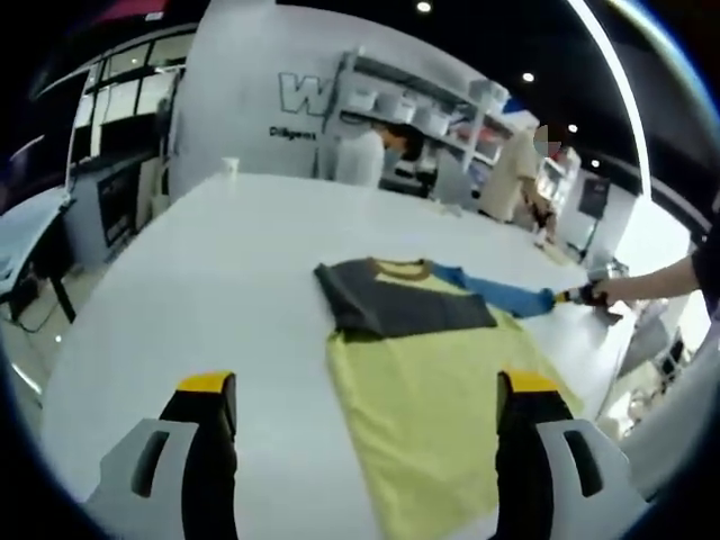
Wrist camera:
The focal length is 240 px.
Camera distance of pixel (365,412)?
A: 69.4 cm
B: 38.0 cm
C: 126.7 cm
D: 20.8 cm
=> D: 20.8 cm
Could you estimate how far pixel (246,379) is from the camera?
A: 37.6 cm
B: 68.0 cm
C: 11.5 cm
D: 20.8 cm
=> D: 20.8 cm
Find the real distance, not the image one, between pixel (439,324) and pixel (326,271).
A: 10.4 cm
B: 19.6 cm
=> B: 19.6 cm
